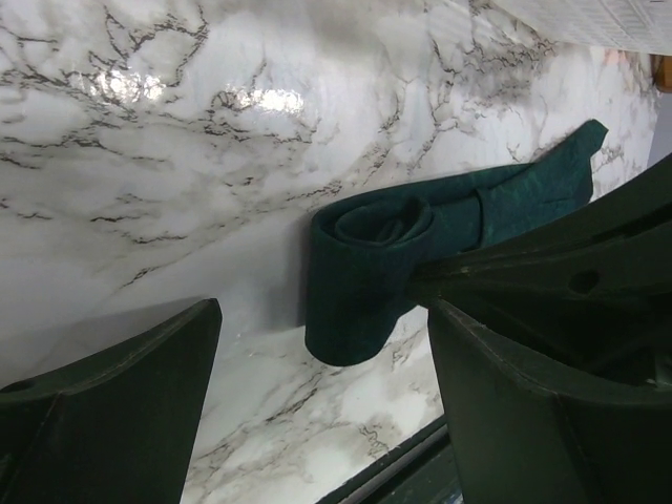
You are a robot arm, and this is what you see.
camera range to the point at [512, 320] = 163mm
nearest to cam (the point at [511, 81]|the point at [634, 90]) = The point at [511, 81]
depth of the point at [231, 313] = 162mm
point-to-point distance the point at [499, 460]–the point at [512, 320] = 87mm
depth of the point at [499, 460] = 85mm
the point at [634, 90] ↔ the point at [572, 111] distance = 200mm
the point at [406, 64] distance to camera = 202mm
